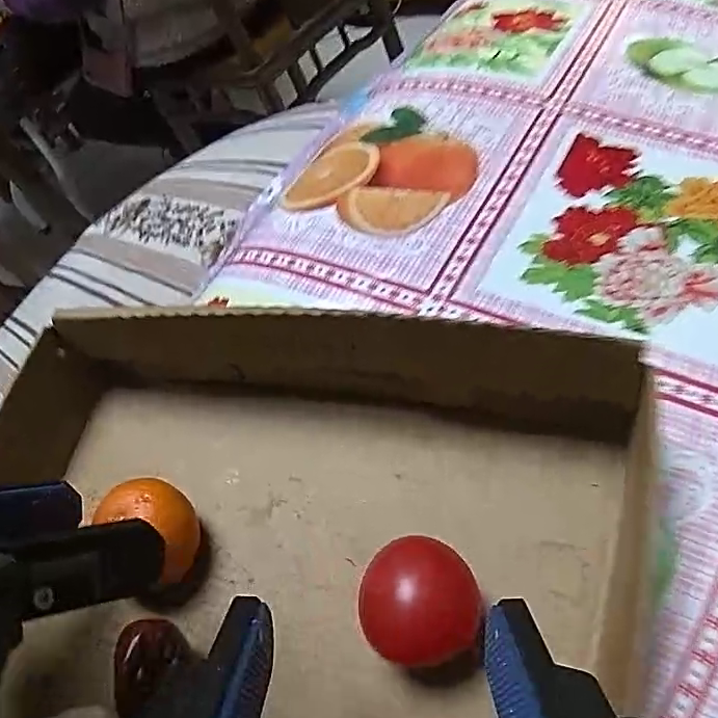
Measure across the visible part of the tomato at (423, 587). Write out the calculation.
Physical span ~ 3.5 cm
Endpoints: (407, 677), (432, 538)
Apparent span = sqrt((432 - 407)**2 + (677 - 538)**2) = 141 px
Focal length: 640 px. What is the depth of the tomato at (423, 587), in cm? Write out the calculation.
Depth = focal length * physical span / apparent span = 640 * 3.5 / 141 = 15.9 cm
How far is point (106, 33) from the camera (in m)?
0.944
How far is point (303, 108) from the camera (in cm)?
70.6
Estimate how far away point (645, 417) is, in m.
0.145
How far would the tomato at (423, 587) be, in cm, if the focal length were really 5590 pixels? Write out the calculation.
Depth = focal length * physical span / apparent span = 5590 * 3.5 / 141 = 138.8 cm
